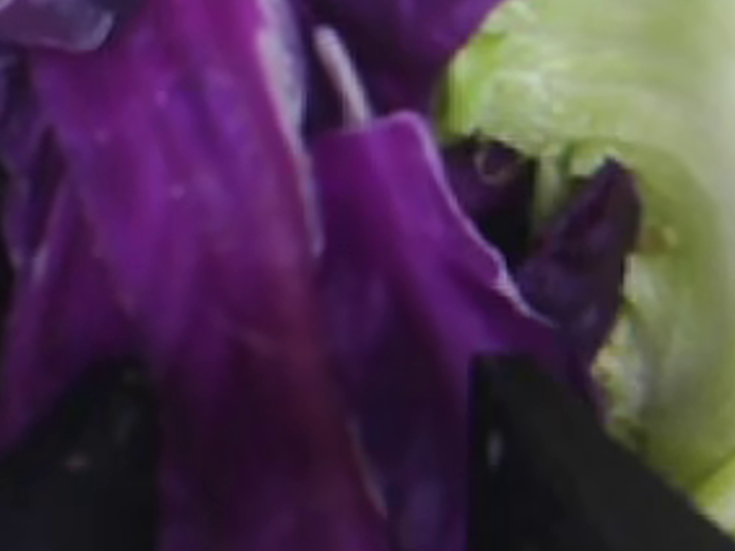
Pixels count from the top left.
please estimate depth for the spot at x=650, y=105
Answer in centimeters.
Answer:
13.1 cm
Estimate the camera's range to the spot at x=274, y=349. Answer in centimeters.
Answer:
12.0 cm
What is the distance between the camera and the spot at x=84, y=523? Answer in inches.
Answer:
3.6 in
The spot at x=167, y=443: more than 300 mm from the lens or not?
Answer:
no
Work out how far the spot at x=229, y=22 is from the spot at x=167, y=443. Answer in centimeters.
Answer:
4.2 cm
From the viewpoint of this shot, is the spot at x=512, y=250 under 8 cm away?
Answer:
no
